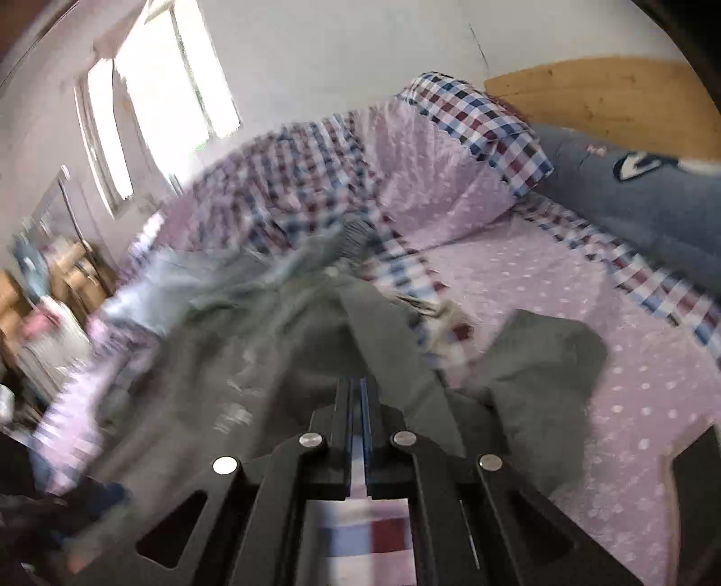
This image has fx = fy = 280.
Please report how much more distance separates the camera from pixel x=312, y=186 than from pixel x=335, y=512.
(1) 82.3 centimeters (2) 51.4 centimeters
(2) 51.4 centimeters
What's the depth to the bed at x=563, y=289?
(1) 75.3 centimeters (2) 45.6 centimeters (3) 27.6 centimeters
(3) 27.6 centimeters
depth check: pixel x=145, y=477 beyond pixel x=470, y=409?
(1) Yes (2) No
(1) Yes
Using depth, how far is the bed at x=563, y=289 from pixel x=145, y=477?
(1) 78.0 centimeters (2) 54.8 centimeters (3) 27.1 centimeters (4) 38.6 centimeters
(2) 54.8 centimeters
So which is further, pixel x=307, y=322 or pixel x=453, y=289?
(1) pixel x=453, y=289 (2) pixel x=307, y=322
(1) pixel x=453, y=289
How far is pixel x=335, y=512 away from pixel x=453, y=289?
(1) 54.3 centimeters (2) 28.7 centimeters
(2) 28.7 centimeters
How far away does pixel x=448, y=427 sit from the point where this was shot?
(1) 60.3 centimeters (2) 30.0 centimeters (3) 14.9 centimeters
(3) 14.9 centimeters
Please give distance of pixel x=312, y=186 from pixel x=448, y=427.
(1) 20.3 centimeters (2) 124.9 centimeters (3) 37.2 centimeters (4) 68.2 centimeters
(4) 68.2 centimeters
